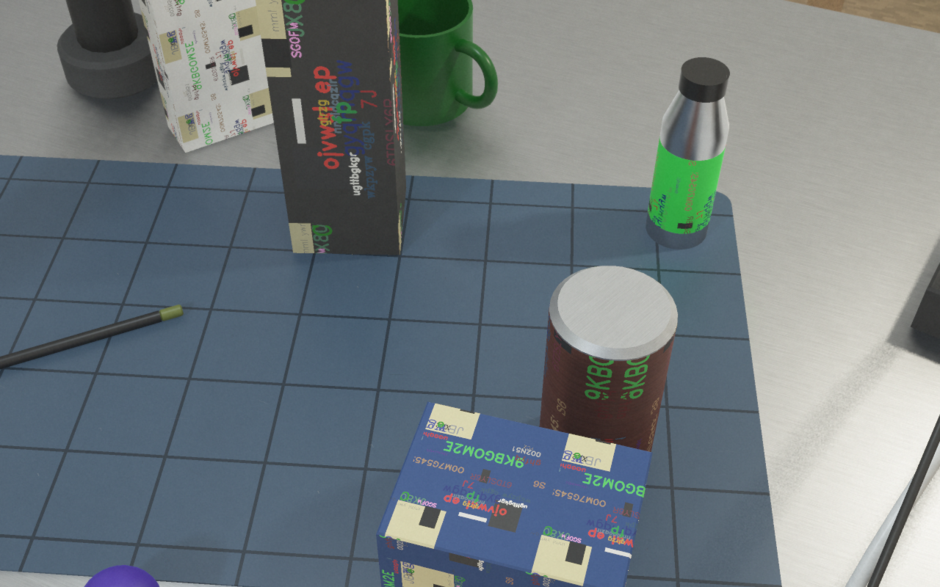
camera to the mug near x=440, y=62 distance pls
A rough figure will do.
844mm.

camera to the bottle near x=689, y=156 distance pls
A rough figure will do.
729mm.

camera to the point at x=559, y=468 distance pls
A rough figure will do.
453mm.

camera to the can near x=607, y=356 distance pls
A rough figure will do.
564mm.

